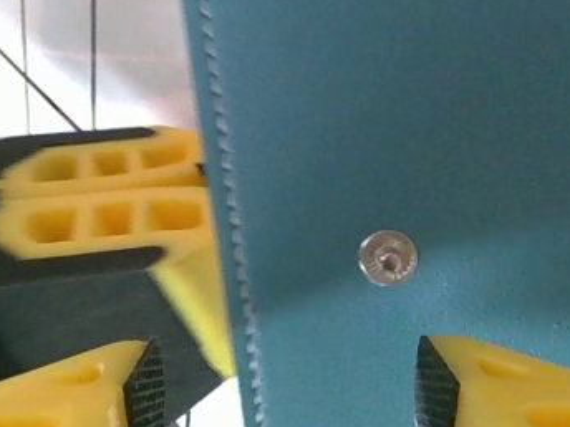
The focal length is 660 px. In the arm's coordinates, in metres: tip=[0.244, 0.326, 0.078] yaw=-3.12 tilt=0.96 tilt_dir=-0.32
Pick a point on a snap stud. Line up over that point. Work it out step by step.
Snap stud: pixel (390, 255)
Spot straight below the gripper: (366, 339)
Error right in the image ≈ 0.000 m
Error up in the image ≈ 0.012 m
Image right, in the arm's axes = (cos(yaw), sin(yaw)) = (cos(-3.12), sin(-3.12)) = (-1.000, -0.022)
Image up, in the arm's axes = (-sin(yaw), cos(yaw)) = (0.022, -1.000)
Move = error right × image right + error up × image up = 0.000 × (-1.000, -0.022) + 0.012 × (0.022, -1.000) = (0.000, -0.012) m
Target = tip + move = (0.244, 0.326) + (0.000, -0.012) = (0.244, 0.314) m
Distance to move = √(0.000² + (-0.012)²) = 0.012 m
Lined up already (within 0.02 m)? 0.012 < 0.02, so yes
